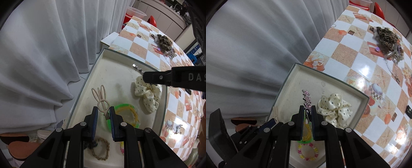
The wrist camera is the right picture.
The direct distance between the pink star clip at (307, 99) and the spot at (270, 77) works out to 38.7 cm.
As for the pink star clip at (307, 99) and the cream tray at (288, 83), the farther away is the cream tray.
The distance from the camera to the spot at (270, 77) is 43.5 cm.
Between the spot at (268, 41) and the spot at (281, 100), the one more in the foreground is the spot at (281, 100).
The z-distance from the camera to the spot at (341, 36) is 20.8 cm.
